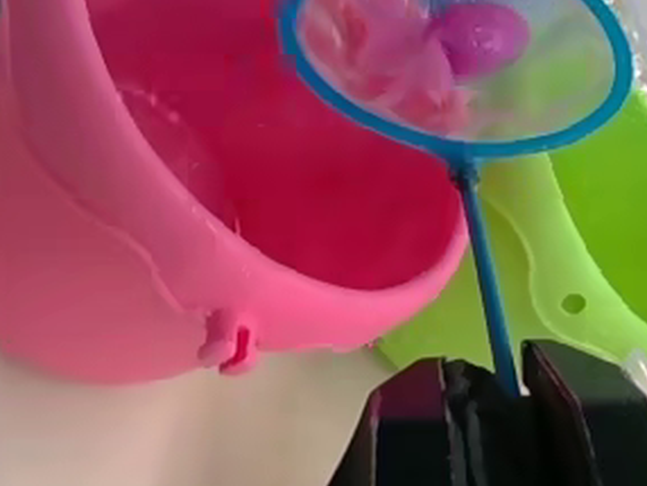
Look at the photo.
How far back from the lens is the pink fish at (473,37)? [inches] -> 7.6 inches.
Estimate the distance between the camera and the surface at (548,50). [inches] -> 7.5 inches.
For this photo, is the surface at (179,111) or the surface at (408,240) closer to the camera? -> The surface at (408,240).
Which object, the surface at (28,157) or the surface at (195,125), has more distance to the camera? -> The surface at (195,125).
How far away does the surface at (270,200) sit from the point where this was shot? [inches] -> 9.5 inches.
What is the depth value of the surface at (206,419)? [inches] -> 9.4 inches.
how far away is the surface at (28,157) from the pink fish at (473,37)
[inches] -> 3.7 inches.
